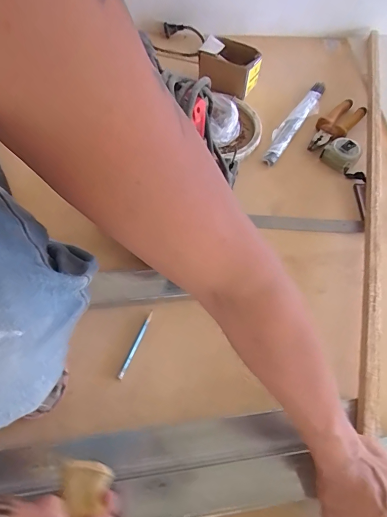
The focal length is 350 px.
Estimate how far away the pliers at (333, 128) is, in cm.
73.4
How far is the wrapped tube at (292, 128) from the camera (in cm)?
73.8
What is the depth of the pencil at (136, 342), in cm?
51.2
